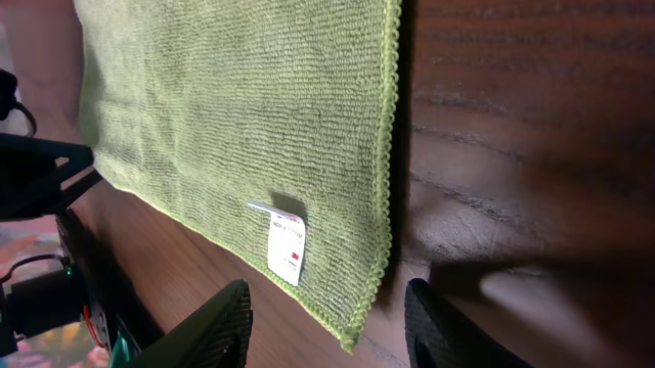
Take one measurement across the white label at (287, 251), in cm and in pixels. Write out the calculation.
Actual size ≈ 3.1 cm
Opposite edges: (274, 208), (297, 282)
Size in pixels = √((297 − 274)² + (282 − 208)²) = 77 px
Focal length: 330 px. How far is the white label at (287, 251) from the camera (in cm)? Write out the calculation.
Distance from the camera = focal length × actual size / size in pixels = 330 × 3.1 / 77 = 13.3 cm
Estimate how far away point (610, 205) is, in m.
0.065
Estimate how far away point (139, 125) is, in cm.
22.4
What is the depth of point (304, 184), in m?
0.121
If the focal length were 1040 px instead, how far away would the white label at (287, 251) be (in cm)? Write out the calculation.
Distance from the camera = focal length × actual size / size in pixels = 1040 × 3.1 / 77 = 41.9 cm
